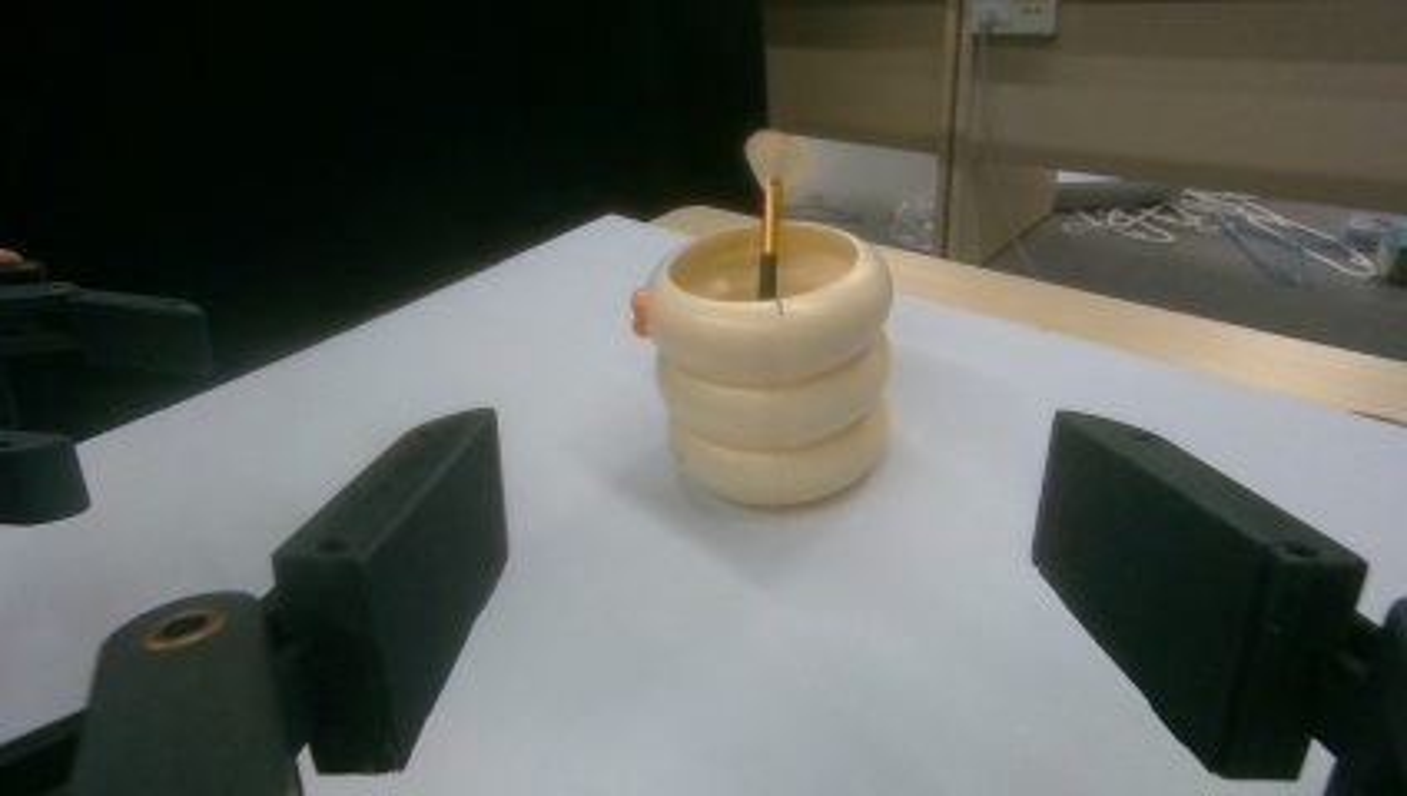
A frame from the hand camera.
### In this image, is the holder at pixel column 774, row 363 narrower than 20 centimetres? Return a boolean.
true

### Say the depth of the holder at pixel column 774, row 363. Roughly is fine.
27 centimetres.

